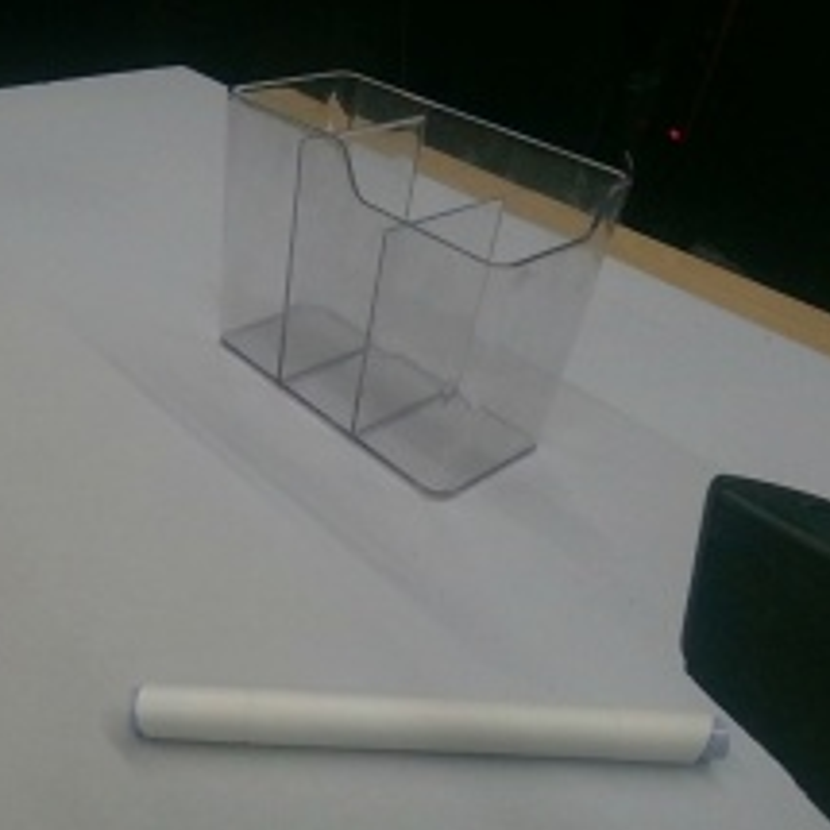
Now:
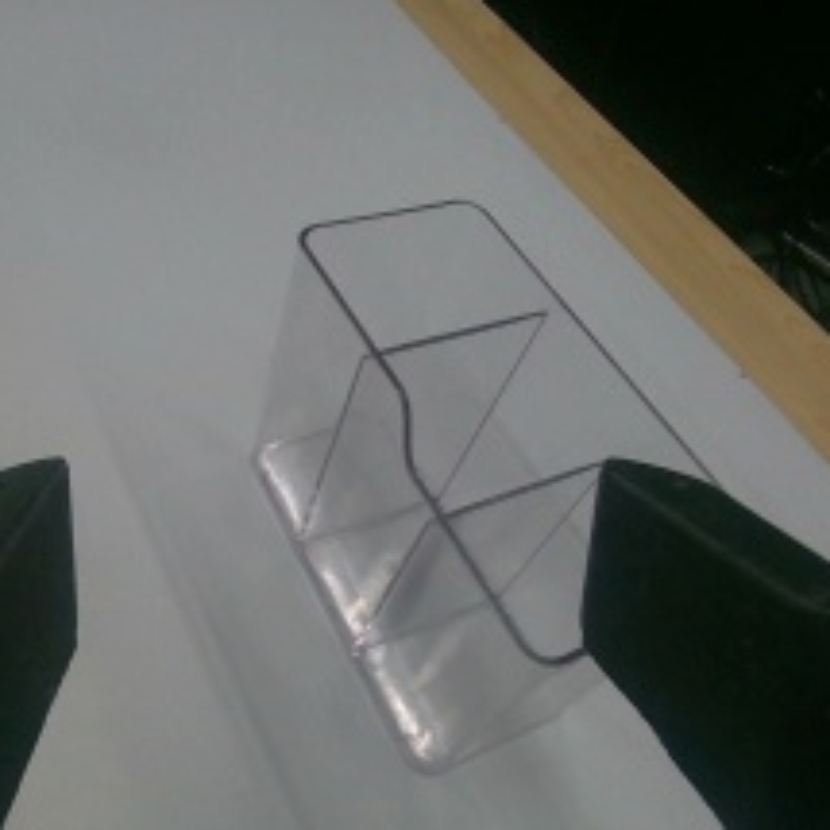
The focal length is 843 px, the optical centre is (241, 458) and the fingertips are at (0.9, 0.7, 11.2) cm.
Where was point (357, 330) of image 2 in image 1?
[292, 126]
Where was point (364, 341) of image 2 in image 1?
[301, 130]
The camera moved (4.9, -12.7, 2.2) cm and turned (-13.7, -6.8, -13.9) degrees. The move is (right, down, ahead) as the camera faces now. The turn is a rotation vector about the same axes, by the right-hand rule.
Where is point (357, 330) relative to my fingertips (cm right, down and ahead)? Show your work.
Same point in image 1: (292, 126)
Lens distortion: small
With the camera's turn undone = (292, 126) rotated by (13.7, 6.8, 13.9) degrees = (526, -105)
Shift in y = -105 − 330 = -435 px
Pixels from centre = -105 − 458 = -563 px
Depth = (focal length × move down − pixels from centre × move ahead) / shift = (843 × (-12.7) − (-563) × 2.2) / (-435) = (-10706.1 − (-1238.6)) / (-435) = -9467.5 / (-435) = 21.8 cm
Right of the camera = (x − centre x) × depth / focal length = (357 − 241) × 21.8 / 843 = 3.0 cm
Down from the camera = (y − centre y) × depth / focal length = (330 − 458) × 21.8 / 843 = -3.3 cm
From the fingertips = (right, down, depth) − fingertips = (3.0, -3.3, 21.8) − (0.9, 0.7, 11.2) = (2.1, -4.0, 10.6) cm
Between the fingers? no
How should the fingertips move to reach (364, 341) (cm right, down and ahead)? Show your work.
Same point in image 1: (301, 130)
Lens distortion: small
With the camera's turn undone = (301, 130) rotated by (13.7, 6.8, 13.9) degrees = (535, -98)
Shift in y = -98 − 341 = -439 px
Pixels from centre = -98 − 458 = -556 px
Depth = (focal length × move down − pixels from centre × move ahead) / shift = (843 × (-12.7) − (-556) × 2.2) / (-439) = (-10706.1 − (-1223.2)) / (-439) = -9482.9 / (-439) = 21.6 cm
Right of the camera = (x − centre x) × depth / focal length = (364 − 241) × 21.6 / 843 = 3.2 cm
Down from the camera = (y − centre y) × depth / focal length = (341 − 458) × 21.6 / 843 = -3.0 cm
From the fingertips = (right, down, depth) − fingertips = (3.2, -3.0, 21.6) − (0.9, 0.7, 11.2) = (2.3, -3.7, 10.4) cm
Between the fingers? no
